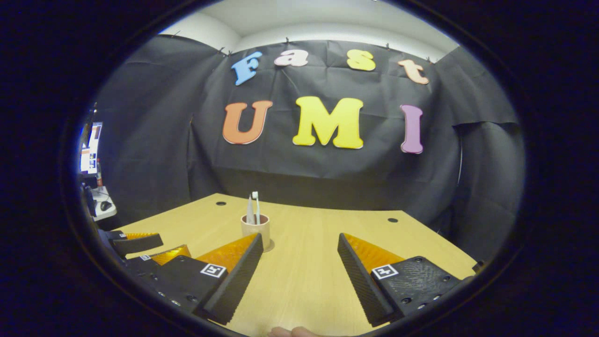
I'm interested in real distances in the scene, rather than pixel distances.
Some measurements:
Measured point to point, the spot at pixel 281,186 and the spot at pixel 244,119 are 17 inches apart.
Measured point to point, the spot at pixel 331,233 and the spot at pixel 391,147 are 19 inches apart.
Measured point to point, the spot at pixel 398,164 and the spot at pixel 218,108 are 39 inches apart.
